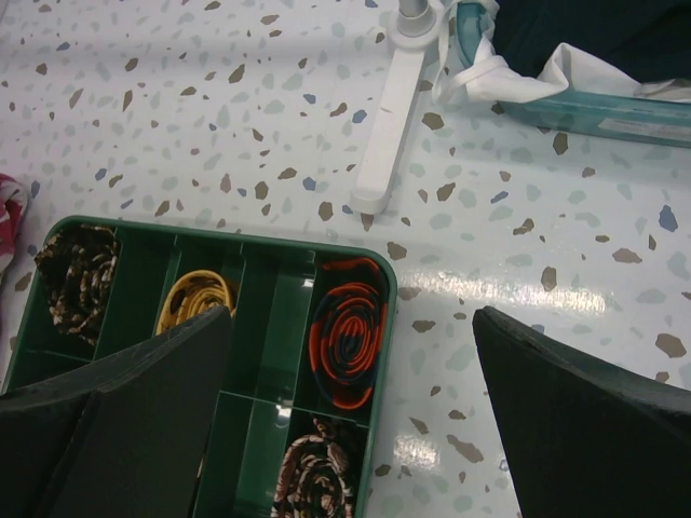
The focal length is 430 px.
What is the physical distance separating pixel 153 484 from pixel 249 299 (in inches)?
10.11

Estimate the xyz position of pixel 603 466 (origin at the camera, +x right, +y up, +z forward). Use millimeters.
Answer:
(43, -35, 73)

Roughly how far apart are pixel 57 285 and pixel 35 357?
63 millimetres

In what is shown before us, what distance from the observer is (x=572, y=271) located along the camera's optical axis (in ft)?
1.130

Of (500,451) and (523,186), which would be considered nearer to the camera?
(500,451)

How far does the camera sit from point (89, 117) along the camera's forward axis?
48.9 centimetres

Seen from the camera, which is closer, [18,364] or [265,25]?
[18,364]

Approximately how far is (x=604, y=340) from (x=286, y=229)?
11.33 inches

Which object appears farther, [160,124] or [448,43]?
[160,124]

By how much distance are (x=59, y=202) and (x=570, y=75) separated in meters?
0.519

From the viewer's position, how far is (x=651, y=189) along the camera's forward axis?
34.3cm

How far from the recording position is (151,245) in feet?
1.256

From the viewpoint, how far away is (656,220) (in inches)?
13.29

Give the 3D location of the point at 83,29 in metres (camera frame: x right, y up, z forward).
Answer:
(-0.334, 0.291, 0.518)

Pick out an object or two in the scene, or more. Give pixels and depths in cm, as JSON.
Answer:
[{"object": "basket", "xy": [605, 113], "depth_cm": 28.5}]

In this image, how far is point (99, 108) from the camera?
1.602 ft

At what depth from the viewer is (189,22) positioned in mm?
483

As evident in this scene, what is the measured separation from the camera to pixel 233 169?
43.3 cm
